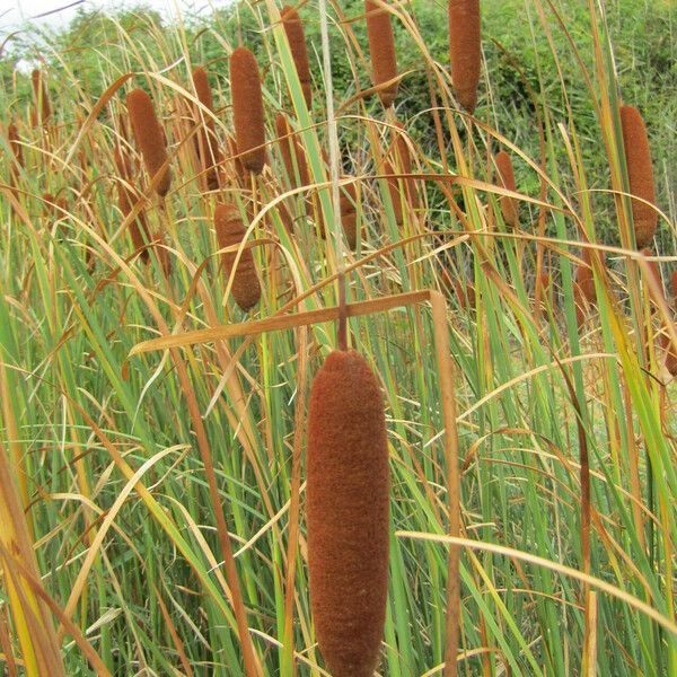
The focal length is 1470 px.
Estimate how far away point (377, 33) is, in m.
1.727
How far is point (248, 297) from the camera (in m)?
1.616
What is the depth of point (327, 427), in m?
0.962
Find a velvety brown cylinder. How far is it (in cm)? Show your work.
Position in the image: (639, 175)
Endpoints: (631, 106), (648, 244)
Apparent size = √((648 − 631)² + (244 − 106)²) = 139 px
Real size ≈ 14.5 cm
Distance = focal length × real size / apparent size = 1470 × 14.5 / 139 = 153.3 cm
